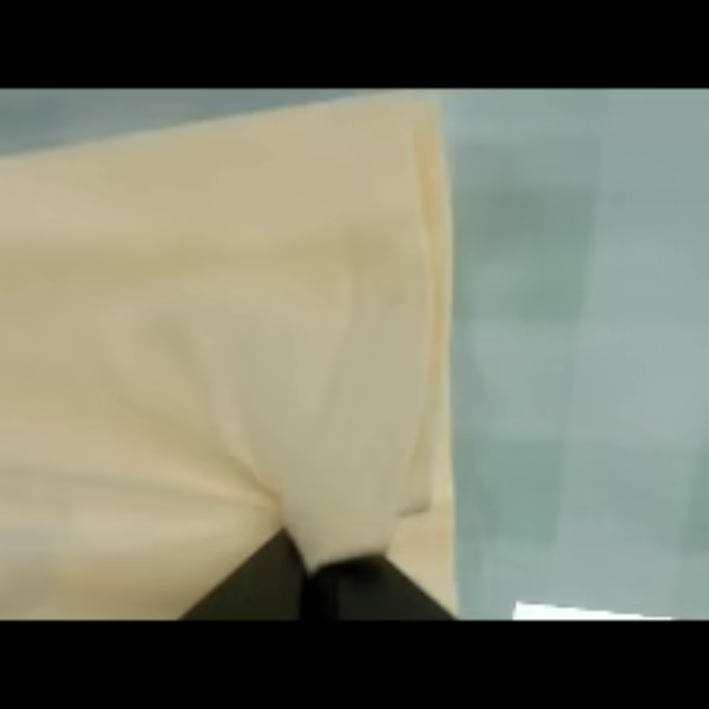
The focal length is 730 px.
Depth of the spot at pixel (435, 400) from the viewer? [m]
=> 0.236 m
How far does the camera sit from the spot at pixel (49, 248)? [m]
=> 0.227 m
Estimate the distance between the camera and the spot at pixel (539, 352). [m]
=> 0.229 m
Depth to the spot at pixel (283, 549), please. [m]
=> 0.167 m
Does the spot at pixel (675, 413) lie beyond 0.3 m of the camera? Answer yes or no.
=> no
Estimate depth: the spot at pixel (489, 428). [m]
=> 0.241 m
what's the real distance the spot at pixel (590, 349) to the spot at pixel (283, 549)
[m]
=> 0.122 m
